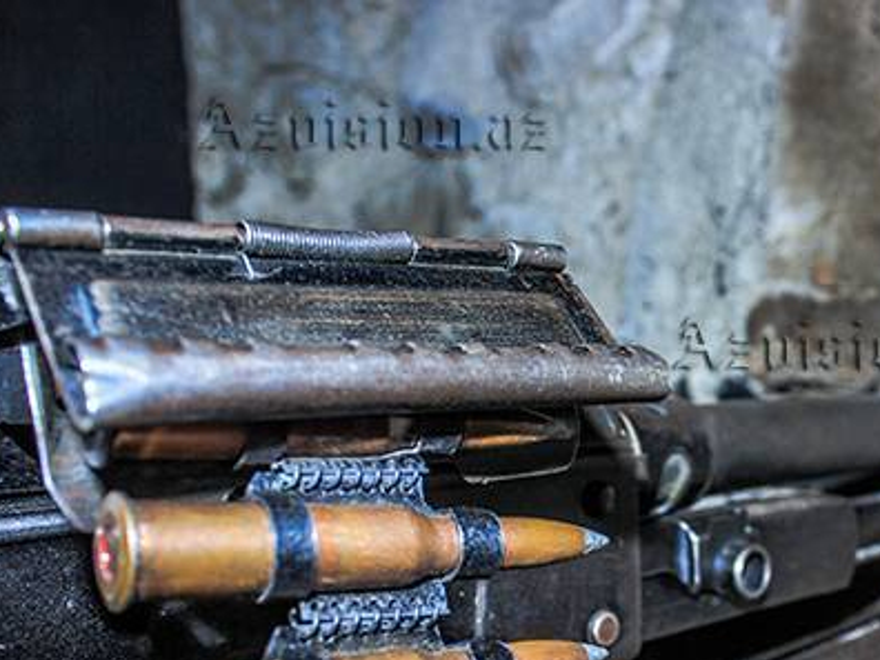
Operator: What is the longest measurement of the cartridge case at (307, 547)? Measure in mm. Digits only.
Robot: 72
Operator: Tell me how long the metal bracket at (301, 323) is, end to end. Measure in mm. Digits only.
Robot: 91
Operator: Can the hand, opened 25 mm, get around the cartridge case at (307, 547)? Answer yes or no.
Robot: Yes.
